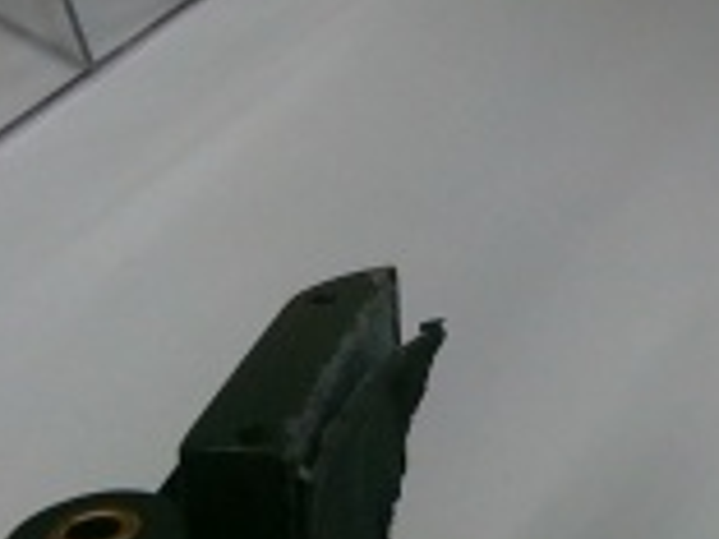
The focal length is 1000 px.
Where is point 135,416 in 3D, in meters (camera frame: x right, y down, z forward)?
(-0.042, 0.029, 0.209)

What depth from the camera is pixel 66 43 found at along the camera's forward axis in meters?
0.259

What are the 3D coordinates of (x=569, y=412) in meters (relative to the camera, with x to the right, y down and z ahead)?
(0.043, 0.029, 0.200)

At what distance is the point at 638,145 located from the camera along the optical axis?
24.3 centimetres

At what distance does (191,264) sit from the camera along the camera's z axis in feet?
0.759

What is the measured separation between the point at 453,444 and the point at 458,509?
0.014 metres

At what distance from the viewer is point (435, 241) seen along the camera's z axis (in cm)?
23.0

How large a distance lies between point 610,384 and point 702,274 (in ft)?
0.124

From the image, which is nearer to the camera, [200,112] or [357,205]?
[357,205]

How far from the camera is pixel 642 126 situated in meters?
0.248

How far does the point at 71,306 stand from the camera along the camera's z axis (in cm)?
22.7

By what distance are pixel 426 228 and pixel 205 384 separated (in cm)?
6.0

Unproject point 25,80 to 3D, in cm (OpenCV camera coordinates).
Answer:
(-7.6, -4.4, 25.6)

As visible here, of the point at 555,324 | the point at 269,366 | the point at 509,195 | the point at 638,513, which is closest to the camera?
the point at 269,366

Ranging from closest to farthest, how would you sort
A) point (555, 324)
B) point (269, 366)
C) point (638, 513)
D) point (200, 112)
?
point (269, 366) → point (638, 513) → point (555, 324) → point (200, 112)

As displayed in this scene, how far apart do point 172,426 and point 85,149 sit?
3.19 inches

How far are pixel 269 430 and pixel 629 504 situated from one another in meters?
0.131

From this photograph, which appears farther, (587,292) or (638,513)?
(587,292)

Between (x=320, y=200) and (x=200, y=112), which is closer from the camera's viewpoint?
(x=320, y=200)

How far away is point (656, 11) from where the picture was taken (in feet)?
0.900

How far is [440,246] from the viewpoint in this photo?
229 mm

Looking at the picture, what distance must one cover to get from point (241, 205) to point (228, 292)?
0.025m

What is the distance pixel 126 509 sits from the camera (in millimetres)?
74
